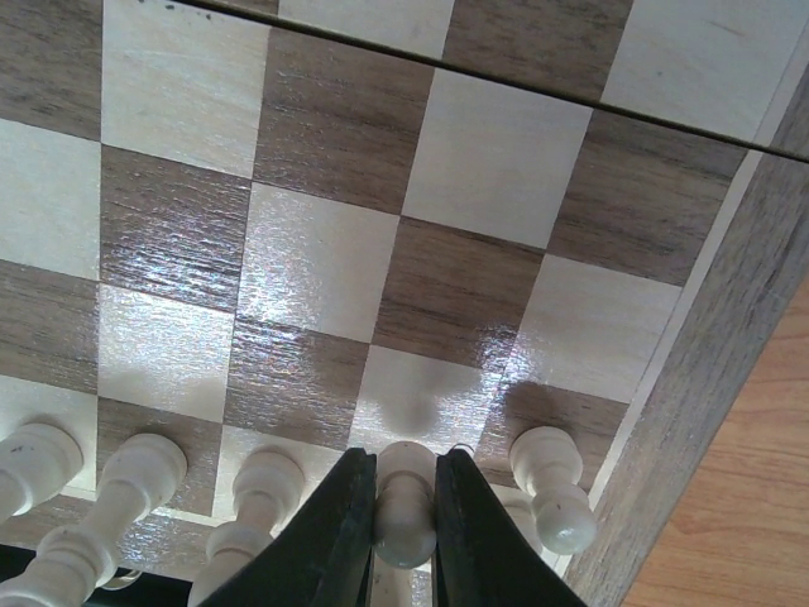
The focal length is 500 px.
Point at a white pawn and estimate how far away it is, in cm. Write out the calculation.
Pixel: (546, 458)
Edge pixels: (532, 429), (582, 551)
Apparent size = sqrt((582 - 532)^2 + (551 - 429)^2) = 132 px
Physical size ≈ 2.8 cm
Distance from the camera = focal length * physical size / apparent size = 500 * 2.8 / 132 = 10.6 cm
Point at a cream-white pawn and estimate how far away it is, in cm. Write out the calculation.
Pixel: (41, 455)
Edge pixels: (11, 435), (47, 498)
Apparent size = sqrt((47 - 11)^2 + (498 - 435)^2) = 73 px
Physical size ≈ 1.8 cm
Distance from the camera = focal length * physical size / apparent size = 500 * 1.8 / 73 = 12.3 cm
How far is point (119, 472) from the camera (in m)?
0.111
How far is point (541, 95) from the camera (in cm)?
9.2
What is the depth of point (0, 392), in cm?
11.9
